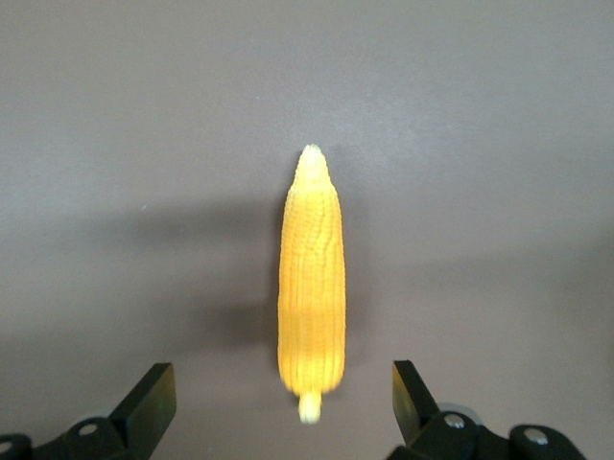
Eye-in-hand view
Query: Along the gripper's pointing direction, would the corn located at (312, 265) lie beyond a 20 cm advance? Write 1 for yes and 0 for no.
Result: 0
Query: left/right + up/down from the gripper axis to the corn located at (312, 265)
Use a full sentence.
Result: To aim the arm at the corn located at (312, 265), jog it 1.3 cm to the right and 2.7 cm up.
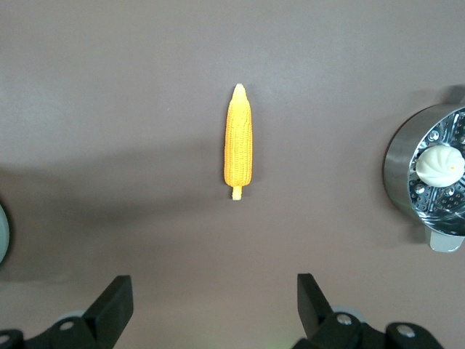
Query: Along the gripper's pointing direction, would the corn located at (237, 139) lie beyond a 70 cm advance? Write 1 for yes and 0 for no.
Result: 0
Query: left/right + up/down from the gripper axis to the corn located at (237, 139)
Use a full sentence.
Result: To aim the arm at the corn located at (237, 139), jog it 2.0 cm to the right and 8.3 cm up.
